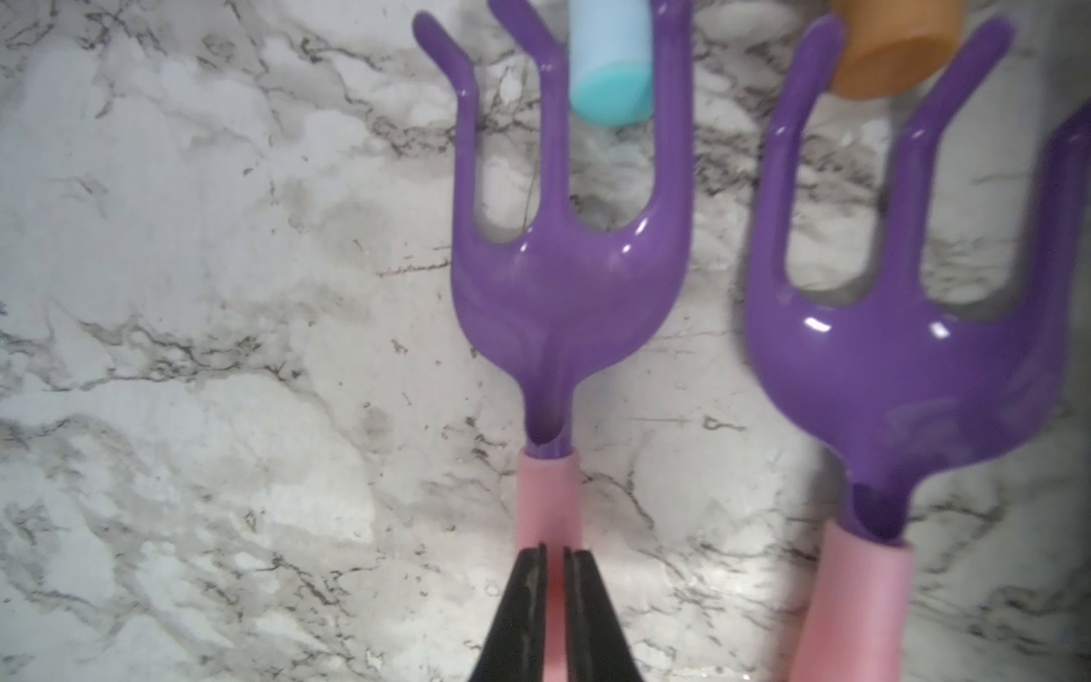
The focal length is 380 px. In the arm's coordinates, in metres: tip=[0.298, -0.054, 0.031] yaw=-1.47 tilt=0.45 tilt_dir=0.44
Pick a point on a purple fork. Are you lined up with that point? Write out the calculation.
Purple fork: at (910, 353)
Spot straight below the gripper: (562, 517)
Gap right in the picture ≈ 0.086 m
Gap up in the picture ≈ 0.049 m
Picture right, in the arm's axes = (cos(yaw), sin(yaw)) = (cos(-1.47), sin(-1.47)) = (0.101, -0.995)
Picture up, in the arm's axes = (-sin(yaw), cos(yaw)) = (0.995, 0.101)
Move = gap right × picture right + gap up × picture up = 0.086 × (0.101, -0.995) + 0.049 × (0.995, 0.101) = (0.057, -0.081) m
Goal = tip + move = (0.298, -0.054) + (0.057, -0.081) = (0.355, -0.135) m
Distance to move = √(0.057² + (-0.081)²) = 0.099 m
Lined up (within 0.02 m)? 0.099 ≥ 0.02, so no
